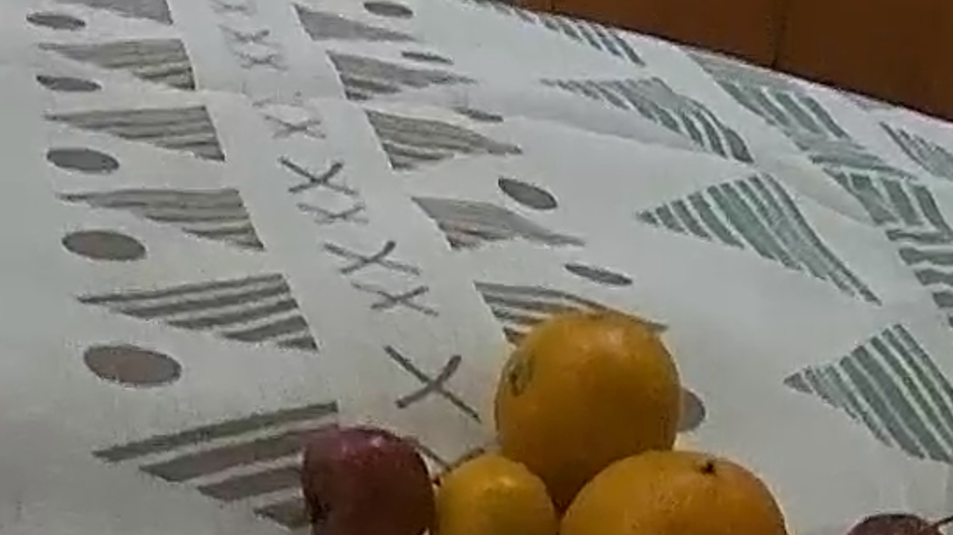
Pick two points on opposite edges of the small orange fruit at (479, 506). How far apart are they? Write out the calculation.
Actual size ≈ 2.1 cm
Opposite edges: (436, 505), (556, 510)
Size in the image = sqrt((556 - 436)^2 + (510 - 505)^2) = 120 px
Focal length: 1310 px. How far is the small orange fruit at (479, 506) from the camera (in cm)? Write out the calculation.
Distance = focal length * actual size / size in the image = 1310 * 2.1 / 120 = 22.9 cm
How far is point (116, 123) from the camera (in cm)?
34.7
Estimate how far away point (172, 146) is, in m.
0.342
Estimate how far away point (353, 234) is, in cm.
32.0
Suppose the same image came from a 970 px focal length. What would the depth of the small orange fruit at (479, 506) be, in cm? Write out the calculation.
Distance = focal length * actual size / size in the image = 970 * 2.1 / 120 = 17.0 cm
